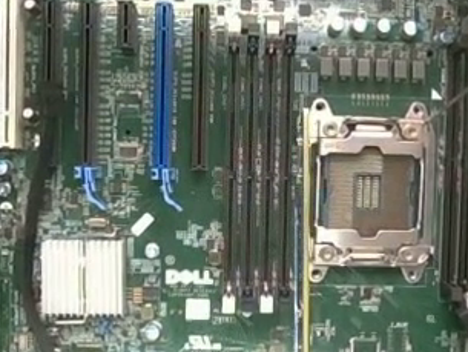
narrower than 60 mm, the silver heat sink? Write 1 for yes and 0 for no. 1
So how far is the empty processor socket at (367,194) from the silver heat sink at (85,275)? The distance is about 164 mm.
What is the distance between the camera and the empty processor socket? I'd estimate 344 mm.
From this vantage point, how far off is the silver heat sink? It's about 333 mm away.
